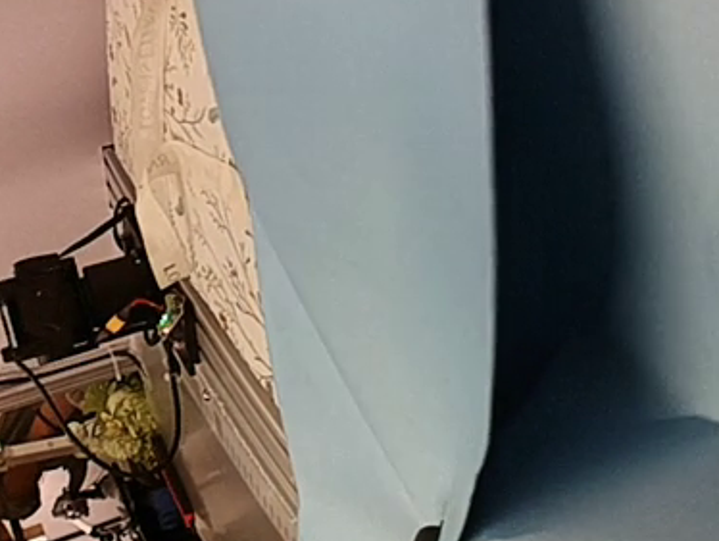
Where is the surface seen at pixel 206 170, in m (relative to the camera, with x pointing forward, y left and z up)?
(0.385, 0.093, 0.059)

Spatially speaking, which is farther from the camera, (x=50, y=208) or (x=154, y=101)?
(x=50, y=208)

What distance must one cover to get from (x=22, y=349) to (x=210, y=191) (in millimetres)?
240

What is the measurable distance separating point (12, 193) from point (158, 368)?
0.849 ft

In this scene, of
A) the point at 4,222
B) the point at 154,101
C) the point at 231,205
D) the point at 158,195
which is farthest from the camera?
the point at 4,222

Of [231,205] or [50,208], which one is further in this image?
[50,208]

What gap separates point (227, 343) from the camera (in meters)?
0.447

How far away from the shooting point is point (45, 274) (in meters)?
0.509

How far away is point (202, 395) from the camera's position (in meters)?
0.546

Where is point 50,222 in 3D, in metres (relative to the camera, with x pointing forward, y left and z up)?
(0.719, 0.366, 0.050)

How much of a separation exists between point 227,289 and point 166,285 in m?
0.146

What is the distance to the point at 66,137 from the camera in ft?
2.232

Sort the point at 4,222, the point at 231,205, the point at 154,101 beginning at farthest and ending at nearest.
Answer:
1. the point at 4,222
2. the point at 154,101
3. the point at 231,205

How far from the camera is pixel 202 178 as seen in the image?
0.398 metres

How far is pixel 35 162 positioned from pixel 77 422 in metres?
0.427

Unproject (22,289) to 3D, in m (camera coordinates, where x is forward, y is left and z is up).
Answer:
(0.496, 0.280, -0.020)

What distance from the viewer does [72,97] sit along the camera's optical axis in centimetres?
66.0

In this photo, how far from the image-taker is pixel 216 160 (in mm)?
366

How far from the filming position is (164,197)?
1.624 ft

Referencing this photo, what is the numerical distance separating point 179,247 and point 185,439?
1.055 feet

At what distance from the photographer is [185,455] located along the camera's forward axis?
2.490 ft

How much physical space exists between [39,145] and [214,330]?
367 mm

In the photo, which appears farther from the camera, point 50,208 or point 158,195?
point 50,208
